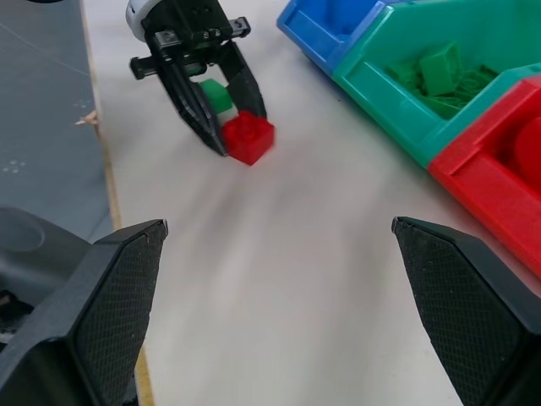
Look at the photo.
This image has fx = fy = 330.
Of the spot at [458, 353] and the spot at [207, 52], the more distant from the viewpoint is the spot at [207, 52].
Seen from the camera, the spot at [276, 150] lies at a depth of 25 centimetres.
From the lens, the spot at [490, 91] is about 19 centimetres away.
